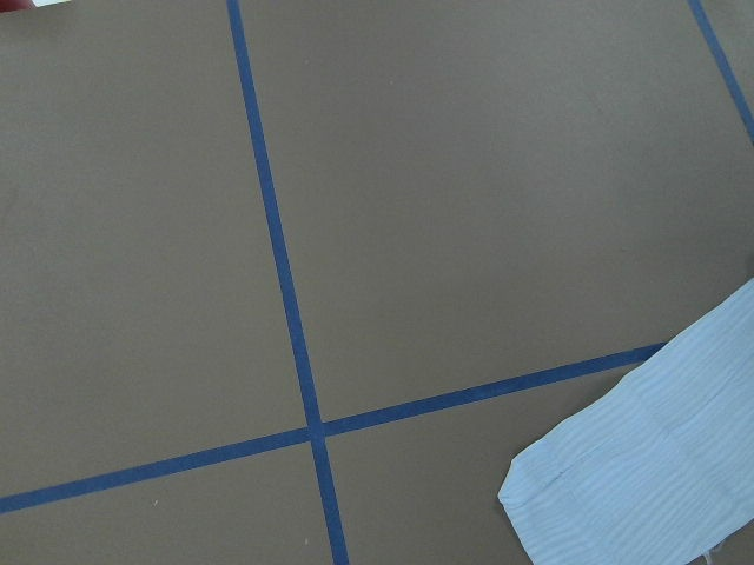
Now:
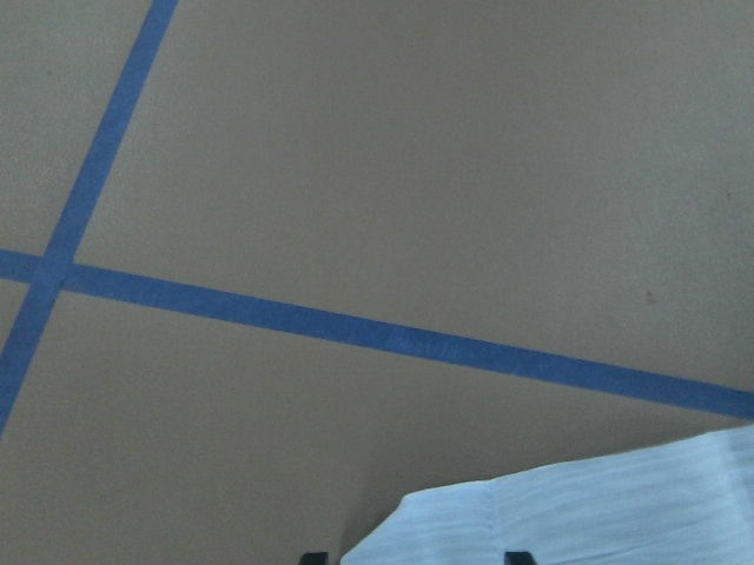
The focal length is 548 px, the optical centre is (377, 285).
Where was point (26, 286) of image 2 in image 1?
[309, 443]
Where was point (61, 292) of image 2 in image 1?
[326, 438]
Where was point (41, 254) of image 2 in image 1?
[306, 425]
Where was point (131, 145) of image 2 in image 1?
[313, 353]
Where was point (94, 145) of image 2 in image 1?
[296, 361]
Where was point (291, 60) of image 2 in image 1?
[363, 272]
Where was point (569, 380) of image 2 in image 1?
[558, 379]
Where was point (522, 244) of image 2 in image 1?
[513, 322]
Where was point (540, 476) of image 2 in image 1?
[562, 427]
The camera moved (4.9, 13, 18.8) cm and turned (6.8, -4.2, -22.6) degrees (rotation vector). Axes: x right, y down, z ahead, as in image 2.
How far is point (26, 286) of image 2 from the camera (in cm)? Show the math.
In image 1: (309, 443)
Lens distortion: small
With the camera's turn undone = (309, 443) rotated by (-6.8, 4.2, 22.6) degrees = (277, 480)
Shift in x = 277 - 26 = 251 px
Pixels from centre = 277 - 377 = -100 px
Depth = (focal length * move right - pixels from centre * move ahead) / shift = (548 * 4.9 - (-100) * 18.8) / 251 = (2685.2 - (-1880)) / 251 = 4565.2 / 251 = 18.2 cm
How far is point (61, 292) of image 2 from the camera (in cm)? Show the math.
In image 1: (326, 438)
Lens distortion: small
With the camera's turn undone = (326, 438) rotated by (-6.8, 4.2, 22.6) degrees = (295, 483)
Shift in x = 295 - 61 = 234 px
Pixels from centre = 295 - 377 = -82 px
Depth = (focal length * move right - pixels from centre * move ahead) / shift = (548 * 4.9 - (-82) * 18.8) / 234 = (2685.2 - (-1541.6)) / 234 = 4226.8 / 234 = 18.1 cm
